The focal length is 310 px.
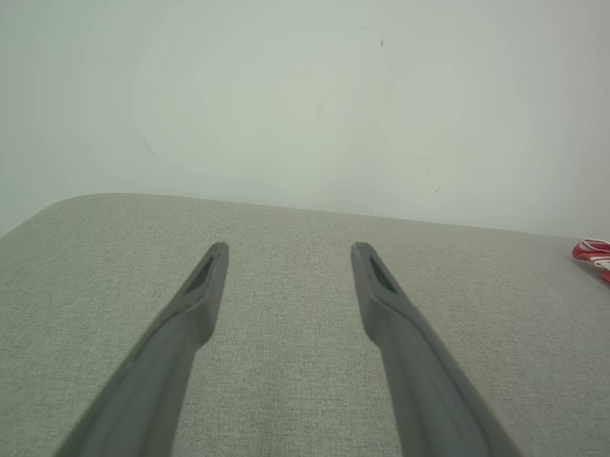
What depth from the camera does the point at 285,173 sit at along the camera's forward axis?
58.6 cm

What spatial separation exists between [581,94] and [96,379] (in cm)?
81.0

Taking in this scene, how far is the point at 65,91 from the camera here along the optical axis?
1.600 ft

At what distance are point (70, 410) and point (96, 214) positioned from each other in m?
0.260

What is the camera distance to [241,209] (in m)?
0.421

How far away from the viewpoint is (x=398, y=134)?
0.568 meters

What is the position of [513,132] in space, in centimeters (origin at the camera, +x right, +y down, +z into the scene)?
(38.5, -17.9, 58.2)

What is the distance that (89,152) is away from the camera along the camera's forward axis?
0.539 m

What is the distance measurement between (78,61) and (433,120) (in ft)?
2.030

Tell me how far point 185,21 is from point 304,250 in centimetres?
41.3

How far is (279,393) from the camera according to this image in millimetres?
206

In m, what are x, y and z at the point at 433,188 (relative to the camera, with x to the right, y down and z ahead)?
(0.251, -0.079, 0.625)

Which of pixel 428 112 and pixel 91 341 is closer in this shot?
pixel 91 341

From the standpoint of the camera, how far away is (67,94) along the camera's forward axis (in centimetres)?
49.0

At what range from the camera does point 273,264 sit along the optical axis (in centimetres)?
31.6

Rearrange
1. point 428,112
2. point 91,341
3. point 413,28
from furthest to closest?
point 428,112 → point 413,28 → point 91,341

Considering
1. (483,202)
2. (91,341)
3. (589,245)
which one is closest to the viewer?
(91,341)

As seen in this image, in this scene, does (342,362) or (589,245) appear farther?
(589,245)

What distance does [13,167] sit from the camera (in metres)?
0.540

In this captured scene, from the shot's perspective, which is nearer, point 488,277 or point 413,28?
point 488,277

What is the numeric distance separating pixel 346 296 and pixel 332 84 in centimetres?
38.3

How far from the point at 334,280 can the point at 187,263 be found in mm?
145

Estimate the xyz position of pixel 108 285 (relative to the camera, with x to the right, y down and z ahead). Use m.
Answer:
(-0.175, 0.052, 0.262)
